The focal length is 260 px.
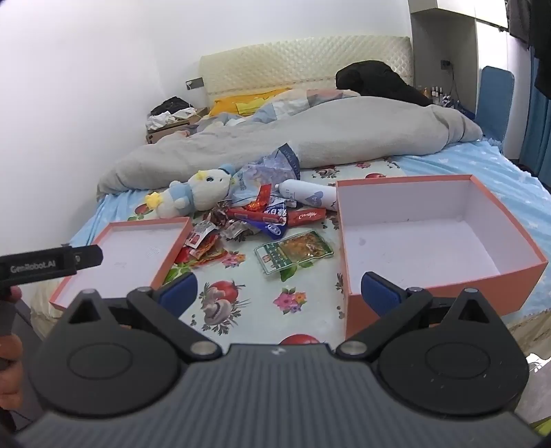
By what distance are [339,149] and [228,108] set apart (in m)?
1.286

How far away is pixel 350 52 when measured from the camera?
5.748ft

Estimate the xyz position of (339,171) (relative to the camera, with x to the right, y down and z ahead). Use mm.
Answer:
(197, -136, 815)

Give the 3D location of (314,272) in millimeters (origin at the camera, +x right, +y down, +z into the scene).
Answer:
(67, 114, 481)

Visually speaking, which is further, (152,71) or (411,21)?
(152,71)

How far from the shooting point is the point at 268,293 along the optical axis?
17.82 inches

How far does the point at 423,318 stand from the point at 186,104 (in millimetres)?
2503

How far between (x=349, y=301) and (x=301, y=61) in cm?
207.1

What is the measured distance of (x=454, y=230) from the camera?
49.5 cm

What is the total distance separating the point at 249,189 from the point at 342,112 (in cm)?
56.5

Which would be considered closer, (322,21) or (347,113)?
(347,113)

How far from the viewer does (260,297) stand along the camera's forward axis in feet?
1.465

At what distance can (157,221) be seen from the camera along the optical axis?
67.7cm

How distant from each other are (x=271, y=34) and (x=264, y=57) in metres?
0.237

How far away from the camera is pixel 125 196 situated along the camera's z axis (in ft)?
2.937

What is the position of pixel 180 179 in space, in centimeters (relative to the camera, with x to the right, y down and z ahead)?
(-35.7, -12.2, 86.5)

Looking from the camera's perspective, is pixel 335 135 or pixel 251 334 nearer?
pixel 251 334

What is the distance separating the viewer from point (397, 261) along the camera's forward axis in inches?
18.11

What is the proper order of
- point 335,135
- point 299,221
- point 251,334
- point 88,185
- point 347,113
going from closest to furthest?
point 251,334 → point 299,221 → point 335,135 → point 347,113 → point 88,185

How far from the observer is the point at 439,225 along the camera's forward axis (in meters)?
0.521

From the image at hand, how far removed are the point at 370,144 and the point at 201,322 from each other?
0.740 m

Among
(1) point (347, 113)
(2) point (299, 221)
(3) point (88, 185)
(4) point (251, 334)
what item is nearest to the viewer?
(4) point (251, 334)

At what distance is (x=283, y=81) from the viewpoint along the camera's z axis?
193.4 centimetres
